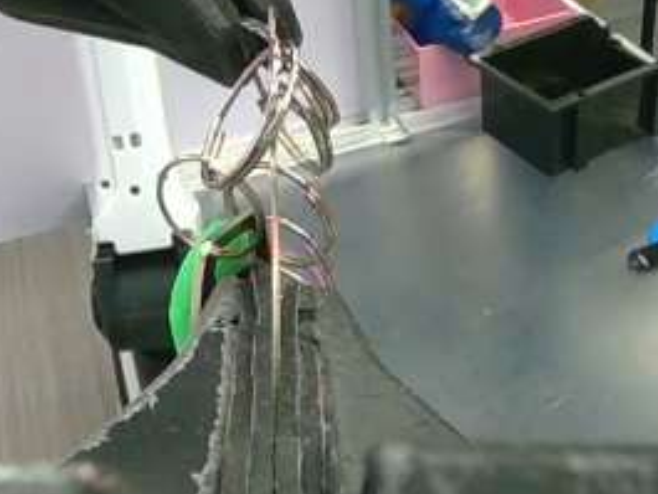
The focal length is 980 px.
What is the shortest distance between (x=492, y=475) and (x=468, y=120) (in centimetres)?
93.8

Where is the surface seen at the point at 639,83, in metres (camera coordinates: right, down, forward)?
(0.272, -0.145, 0.854)

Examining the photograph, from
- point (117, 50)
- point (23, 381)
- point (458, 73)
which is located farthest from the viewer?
point (458, 73)

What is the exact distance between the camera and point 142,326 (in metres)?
0.58

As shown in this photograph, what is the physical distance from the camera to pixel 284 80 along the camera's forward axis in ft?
0.53

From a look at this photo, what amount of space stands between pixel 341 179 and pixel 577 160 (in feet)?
0.69

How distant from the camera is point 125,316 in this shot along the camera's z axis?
57.9cm

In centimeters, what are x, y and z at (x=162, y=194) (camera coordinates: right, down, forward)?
(-9.7, -3.1, 56.3)

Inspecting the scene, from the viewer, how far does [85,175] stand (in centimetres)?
89.7

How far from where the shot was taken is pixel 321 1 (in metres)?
0.89

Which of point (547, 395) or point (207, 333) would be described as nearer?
point (207, 333)

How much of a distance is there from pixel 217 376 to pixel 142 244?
48.2 centimetres

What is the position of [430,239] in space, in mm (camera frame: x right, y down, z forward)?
(83, -7, 810)

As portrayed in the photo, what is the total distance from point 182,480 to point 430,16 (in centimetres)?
88.9

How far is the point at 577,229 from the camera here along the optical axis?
31.62 inches

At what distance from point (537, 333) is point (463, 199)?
6.93 inches

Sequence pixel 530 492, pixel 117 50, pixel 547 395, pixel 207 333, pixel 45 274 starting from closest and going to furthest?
pixel 530 492 < pixel 207 333 < pixel 117 50 < pixel 547 395 < pixel 45 274

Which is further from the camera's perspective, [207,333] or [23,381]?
[23,381]

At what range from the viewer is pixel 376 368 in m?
0.11

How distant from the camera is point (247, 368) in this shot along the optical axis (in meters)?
0.11

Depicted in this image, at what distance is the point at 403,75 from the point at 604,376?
417 mm

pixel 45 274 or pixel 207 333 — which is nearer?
pixel 207 333

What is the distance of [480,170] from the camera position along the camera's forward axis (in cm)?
88.2
